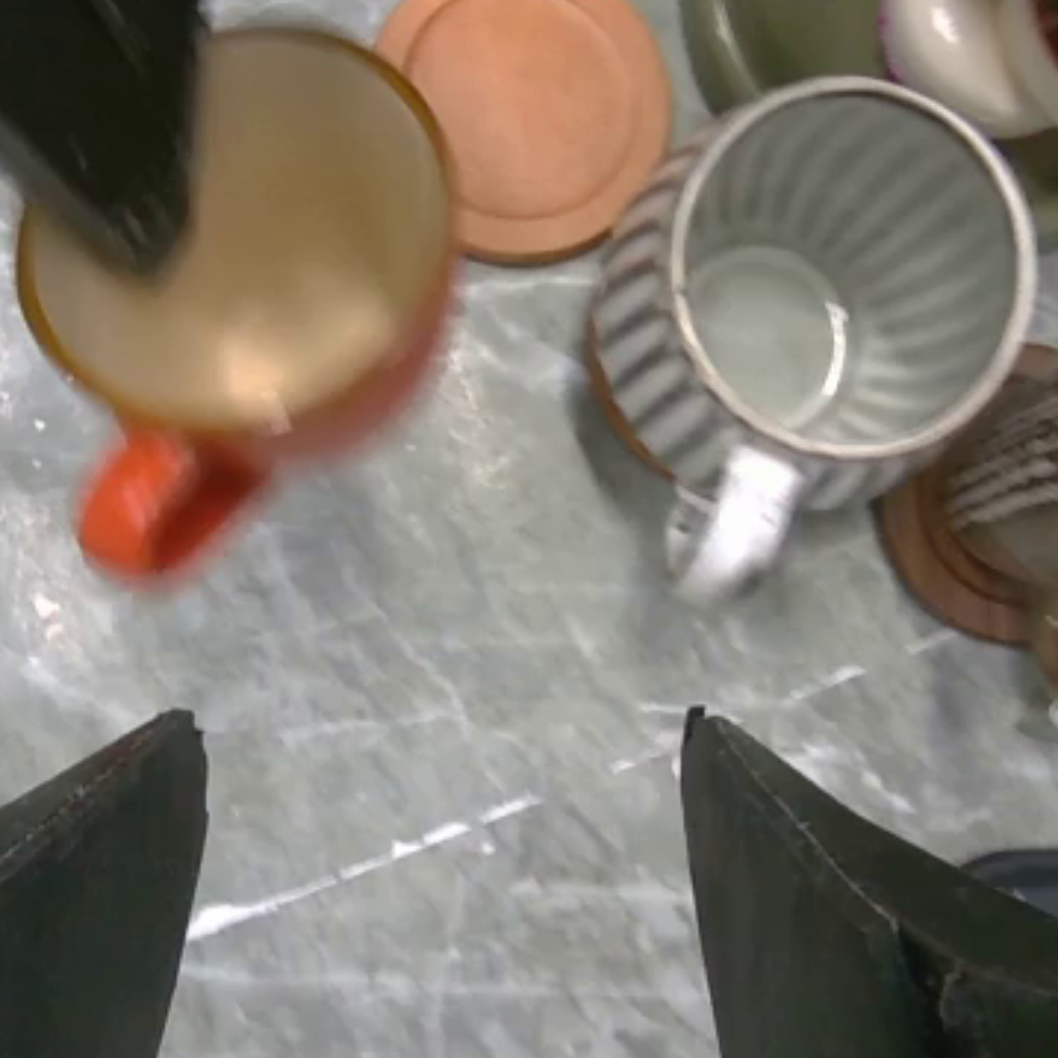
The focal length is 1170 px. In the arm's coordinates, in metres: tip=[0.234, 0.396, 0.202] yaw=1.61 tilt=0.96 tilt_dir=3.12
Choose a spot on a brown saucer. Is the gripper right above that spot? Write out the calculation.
Brown saucer: at (534, 60)
Where the gripper would land: (421, 713)
Error right in the image ≈ 0.032 m
Error up in the image ≈ 0.189 m
Image right, in the arm's axes = (cos(yaw), sin(yaw)) = (cos(1.61), sin(1.61)) = (-0.039, 0.999)
Image up, in the arm's axes = (-sin(yaw), cos(yaw)) = (-0.999, -0.039)
Move = error right × image right + error up × image up = 0.032 × (-0.039, 0.999) + 0.189 × (-0.999, -0.039) = (-0.190, 0.025) m
Target = tip + move = (0.234, 0.396) + (-0.190, 0.025) = (0.044, 0.421) m
Length of the move = √((-0.190)² + 0.025²) = 0.192 m
Lined up (within 0.02 m)? 0.192 ≥ 0.02, so no
